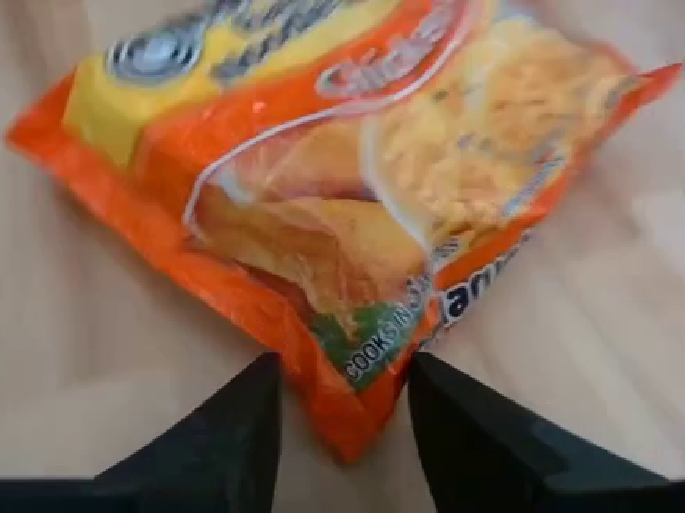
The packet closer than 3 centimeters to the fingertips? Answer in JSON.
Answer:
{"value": false}
